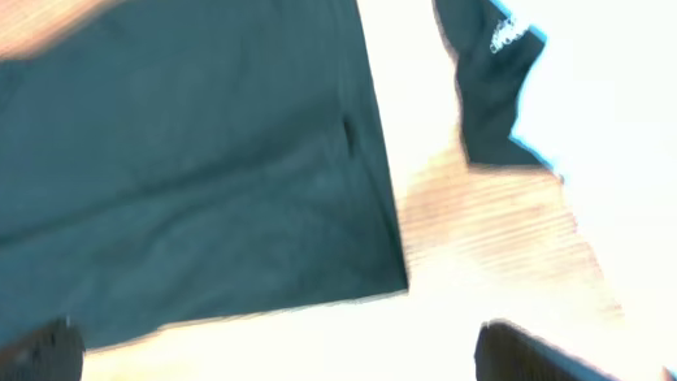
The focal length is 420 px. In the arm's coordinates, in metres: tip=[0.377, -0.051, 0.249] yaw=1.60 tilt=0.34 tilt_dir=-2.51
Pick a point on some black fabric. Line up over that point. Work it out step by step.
Black fabric: at (491, 73)
Going straight down, the gripper lands at: (342, 185)
Gap right in the image ~ 0.105 m
Gap up in the image ~ 0.086 m
Image right, in the arm's axes = (cos(yaw), sin(yaw)) = (cos(1.60), sin(1.60)) = (-0.029, 1.000)
Image up, in the arm's axes = (-sin(yaw), cos(yaw)) = (-1.000, -0.029)
Move = gap right * image right + gap up * image up = 0.105 * (-0.029, 1.000) + 0.086 * (-1.000, -0.029) = (-0.089, 0.103) m
New position = tip + move = (0.377, -0.051) + (-0.089, 0.103) = (0.288, 0.052) m
Length of the move = sqrt((-0.089)**2 + 0.103**2) = 0.136 m
Lined up to begin with (within 0.02 m)? 0.136 >= 0.02, so no
